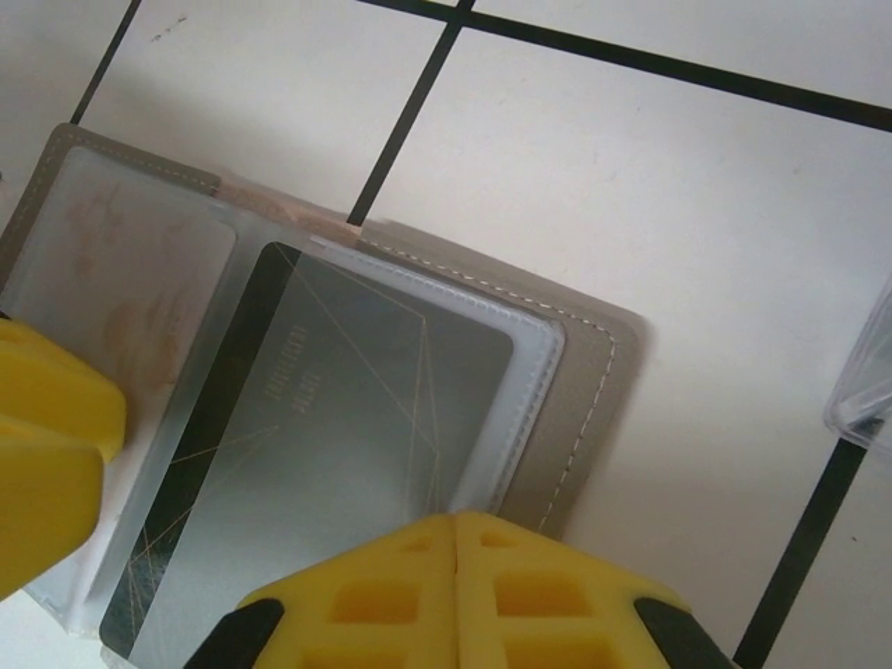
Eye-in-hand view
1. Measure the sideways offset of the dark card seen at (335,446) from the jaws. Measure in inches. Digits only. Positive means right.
-0.9
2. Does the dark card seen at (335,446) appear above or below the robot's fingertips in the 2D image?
above
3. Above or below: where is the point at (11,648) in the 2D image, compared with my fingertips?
below
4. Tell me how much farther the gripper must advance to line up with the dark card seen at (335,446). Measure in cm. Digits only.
1.4
